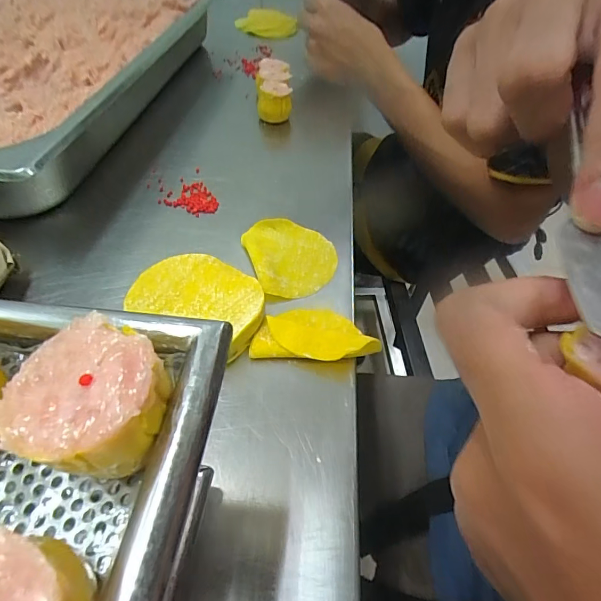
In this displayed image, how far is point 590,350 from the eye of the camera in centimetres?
11.5

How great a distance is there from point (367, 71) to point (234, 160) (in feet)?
0.739

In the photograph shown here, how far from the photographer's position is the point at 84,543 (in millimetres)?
106

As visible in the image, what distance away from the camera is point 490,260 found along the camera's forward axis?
0.698 metres

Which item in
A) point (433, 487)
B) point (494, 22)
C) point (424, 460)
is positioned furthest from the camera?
point (424, 460)

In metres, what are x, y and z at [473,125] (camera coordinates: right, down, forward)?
(0.073, -0.073, 0.174)

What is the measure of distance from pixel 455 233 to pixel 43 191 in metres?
0.552

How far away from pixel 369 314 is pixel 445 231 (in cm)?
82.5

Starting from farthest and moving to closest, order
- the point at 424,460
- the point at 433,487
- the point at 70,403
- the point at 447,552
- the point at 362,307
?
1. the point at 362,307
2. the point at 424,460
3. the point at 433,487
4. the point at 447,552
5. the point at 70,403

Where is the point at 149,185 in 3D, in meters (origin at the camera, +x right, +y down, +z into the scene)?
(-0.130, -0.099, 0.357)

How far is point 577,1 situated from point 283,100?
0.322 m

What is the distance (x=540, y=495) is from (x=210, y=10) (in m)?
0.727

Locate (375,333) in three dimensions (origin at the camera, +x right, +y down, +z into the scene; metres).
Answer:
(0.264, 0.117, 1.461)

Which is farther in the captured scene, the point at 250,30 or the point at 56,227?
the point at 250,30

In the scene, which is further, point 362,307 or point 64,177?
point 362,307

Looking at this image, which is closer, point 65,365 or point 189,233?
point 65,365

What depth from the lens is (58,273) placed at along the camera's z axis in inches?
10.96

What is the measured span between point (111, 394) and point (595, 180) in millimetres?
149

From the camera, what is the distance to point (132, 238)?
30.5 cm

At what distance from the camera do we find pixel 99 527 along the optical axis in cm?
10.8

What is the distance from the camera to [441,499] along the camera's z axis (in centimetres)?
39.3

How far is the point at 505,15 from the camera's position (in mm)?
171

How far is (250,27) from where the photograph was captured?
2.226 ft
